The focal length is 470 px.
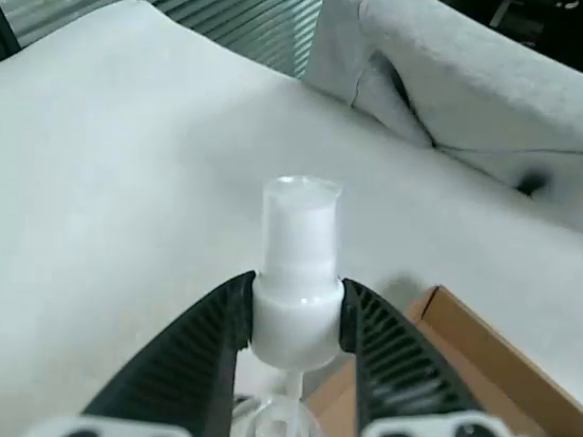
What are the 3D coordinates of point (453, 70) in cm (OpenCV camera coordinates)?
(9.7, -8.9, 28.0)

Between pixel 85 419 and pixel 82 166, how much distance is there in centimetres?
44.4

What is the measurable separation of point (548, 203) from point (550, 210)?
0.043ft

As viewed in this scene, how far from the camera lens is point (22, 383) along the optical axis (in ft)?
1.174

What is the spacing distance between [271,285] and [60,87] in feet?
1.691

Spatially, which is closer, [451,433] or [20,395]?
[451,433]

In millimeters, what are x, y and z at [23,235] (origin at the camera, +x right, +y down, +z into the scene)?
(-235, 15, 433)

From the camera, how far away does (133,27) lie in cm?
60.2

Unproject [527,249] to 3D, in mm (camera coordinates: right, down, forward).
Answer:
(208, 28, 412)

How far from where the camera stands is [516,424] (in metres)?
0.324

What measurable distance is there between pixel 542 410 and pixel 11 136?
533mm

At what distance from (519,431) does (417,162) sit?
0.813 ft

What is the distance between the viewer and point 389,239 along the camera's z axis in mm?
423

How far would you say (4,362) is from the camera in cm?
36.7

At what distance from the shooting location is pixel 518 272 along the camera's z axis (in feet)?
1.311

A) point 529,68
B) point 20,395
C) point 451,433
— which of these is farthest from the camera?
point 20,395

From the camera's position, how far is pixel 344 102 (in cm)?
50.4

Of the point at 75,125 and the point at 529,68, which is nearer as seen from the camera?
the point at 529,68

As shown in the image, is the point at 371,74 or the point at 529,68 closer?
the point at 529,68

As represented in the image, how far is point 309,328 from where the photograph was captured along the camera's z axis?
0.406 ft

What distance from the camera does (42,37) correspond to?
594mm

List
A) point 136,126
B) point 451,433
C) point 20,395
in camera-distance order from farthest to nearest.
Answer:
point 136,126
point 20,395
point 451,433

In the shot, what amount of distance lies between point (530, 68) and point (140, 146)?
0.369m
